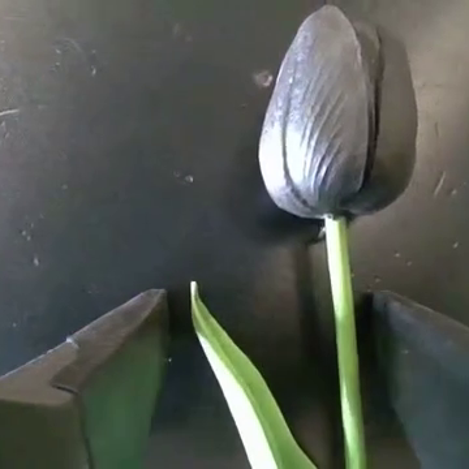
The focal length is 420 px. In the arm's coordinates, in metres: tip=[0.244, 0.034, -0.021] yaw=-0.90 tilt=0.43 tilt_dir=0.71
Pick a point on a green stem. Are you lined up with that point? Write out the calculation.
Green stem: pixel (334, 223)
Going straight down, the gripper lands at: (276, 311)
Error right in the image ≈ 0.009 m
Error up in the image ≈ 0.019 m
Image right, in the arm's axes = (cos(yaw), sin(yaw)) = (cos(-0.90), sin(-0.90)) = (0.622, -0.783)
Image up, in the arm's axes = (-sin(yaw), cos(yaw)) = (0.783, 0.622)
Move = error right × image right + error up × image up = 0.009 × (0.622, -0.783) + 0.019 × (0.783, 0.622) = (0.020, 0.005) m
Target = tip + move = (0.244, 0.034) + (0.020, 0.005) = (0.264, 0.039) m
Distance to move = √(0.020² + 0.005²) = 0.021 m
Lined up (within 0.02 m)? 0.021 ≥ 0.02, so no
